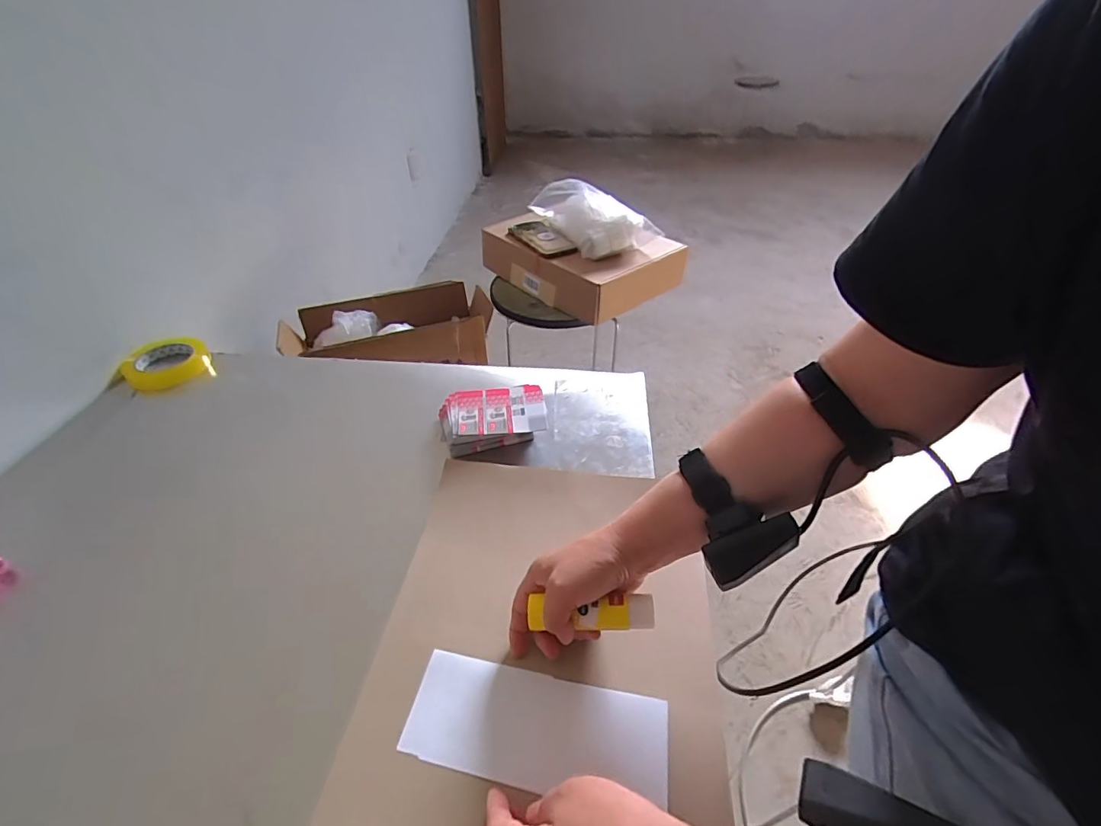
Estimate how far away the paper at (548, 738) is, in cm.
39.2
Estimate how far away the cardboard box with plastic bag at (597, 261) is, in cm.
96.9
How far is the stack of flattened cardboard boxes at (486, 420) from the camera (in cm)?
63.0
